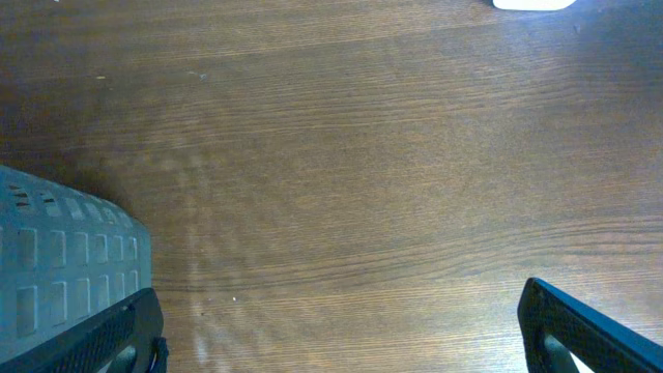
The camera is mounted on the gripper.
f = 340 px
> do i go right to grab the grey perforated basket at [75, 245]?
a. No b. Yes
a
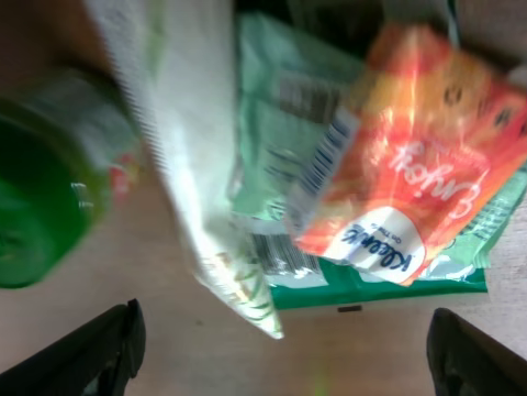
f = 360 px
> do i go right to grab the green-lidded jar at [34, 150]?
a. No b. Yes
a
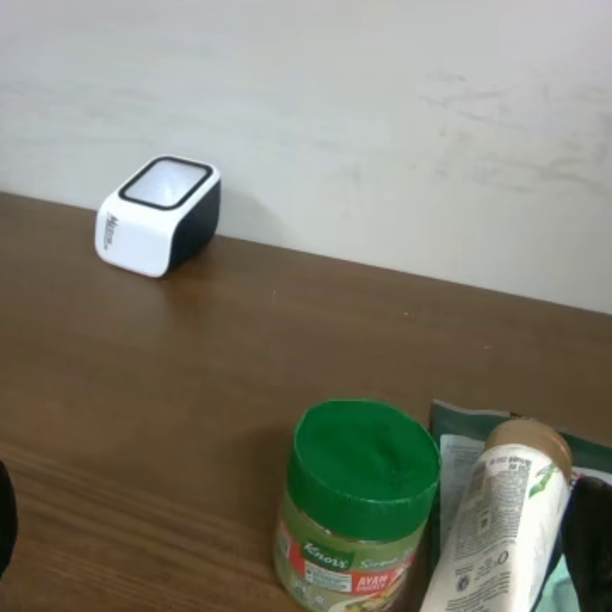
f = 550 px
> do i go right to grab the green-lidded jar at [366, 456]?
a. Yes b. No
a
